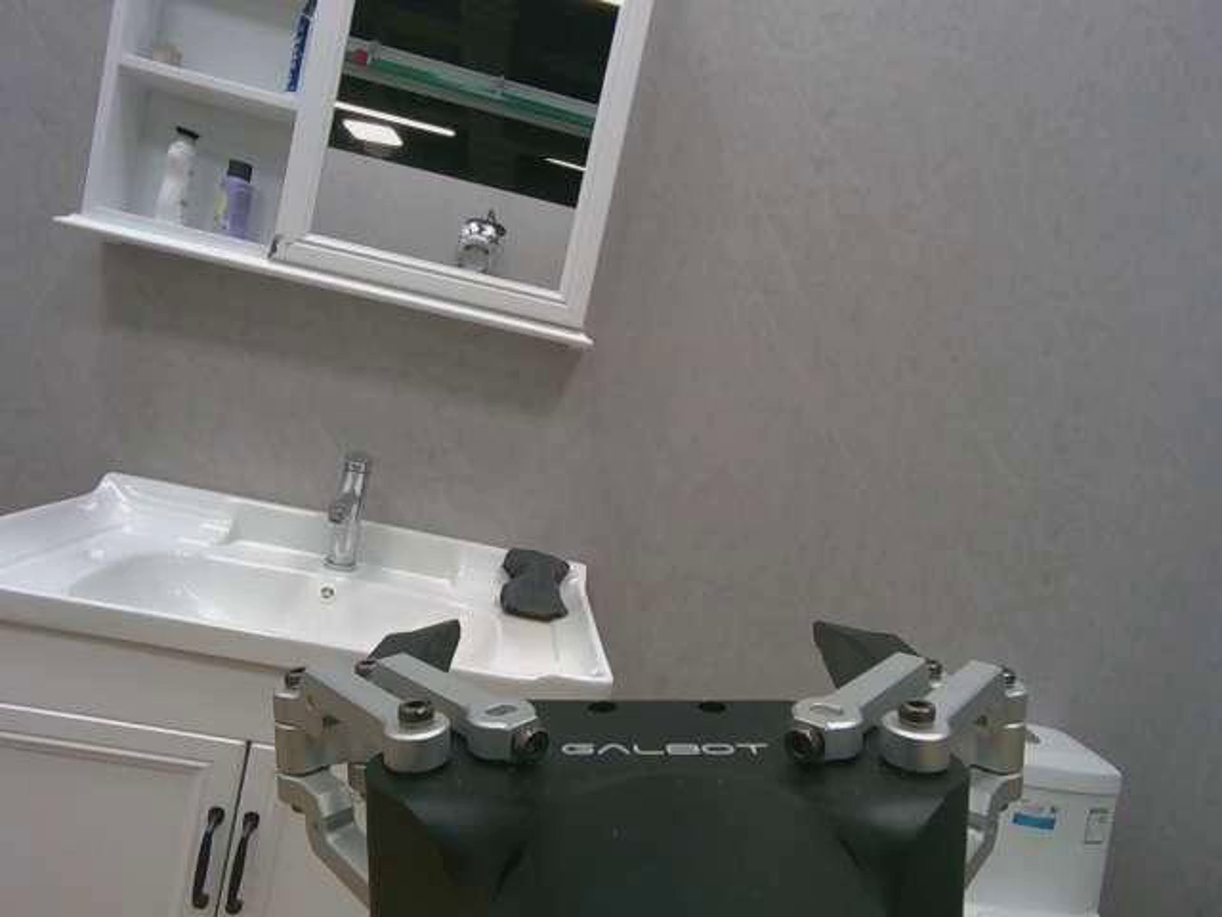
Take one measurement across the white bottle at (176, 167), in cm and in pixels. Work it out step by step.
True span ≈ 14.0 cm
Endpoints: (168, 221), (183, 128)
Span in the image = √((183 − 168)² + (221 − 128)²) = 94 px
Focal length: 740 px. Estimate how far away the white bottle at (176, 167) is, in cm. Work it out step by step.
Depth = focal length × true span / span in the image = 740 × 14.0 / 94 = 110.2 cm
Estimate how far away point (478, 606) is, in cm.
117.0
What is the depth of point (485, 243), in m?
1.144
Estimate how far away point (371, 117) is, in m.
1.093
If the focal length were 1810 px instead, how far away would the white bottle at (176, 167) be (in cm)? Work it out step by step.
Depth = focal length × true span / span in the image = 1810 × 14.0 / 94 = 269.6 cm
